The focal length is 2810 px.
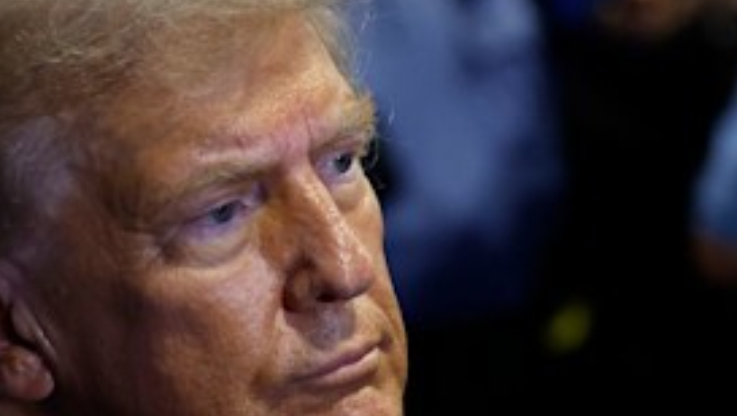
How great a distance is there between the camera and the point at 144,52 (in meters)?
1.77

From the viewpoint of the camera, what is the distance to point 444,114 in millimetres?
4166

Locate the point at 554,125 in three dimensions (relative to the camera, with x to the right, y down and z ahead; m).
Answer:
(0.29, -0.13, 4.35)

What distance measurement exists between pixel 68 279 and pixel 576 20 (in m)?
2.75

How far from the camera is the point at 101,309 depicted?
5.95 ft

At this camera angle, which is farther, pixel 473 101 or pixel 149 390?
pixel 473 101

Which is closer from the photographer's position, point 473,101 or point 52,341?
point 52,341

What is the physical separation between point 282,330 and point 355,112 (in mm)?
159

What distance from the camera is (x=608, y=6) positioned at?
446 cm

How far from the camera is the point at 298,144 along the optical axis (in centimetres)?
183

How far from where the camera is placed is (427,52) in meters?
4.15

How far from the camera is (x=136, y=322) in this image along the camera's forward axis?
1813 millimetres

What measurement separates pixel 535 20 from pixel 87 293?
2.63 meters

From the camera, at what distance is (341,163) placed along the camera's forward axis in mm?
1902

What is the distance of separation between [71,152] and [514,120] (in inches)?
97.9

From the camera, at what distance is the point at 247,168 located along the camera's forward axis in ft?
5.90

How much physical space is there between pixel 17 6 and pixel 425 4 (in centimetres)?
242

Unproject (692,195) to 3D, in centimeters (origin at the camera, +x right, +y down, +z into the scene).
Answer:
(51, -2, 444)

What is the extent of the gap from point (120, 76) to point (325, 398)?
10.2 inches

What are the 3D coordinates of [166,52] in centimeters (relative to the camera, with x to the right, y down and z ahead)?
(-13, -10, 177)
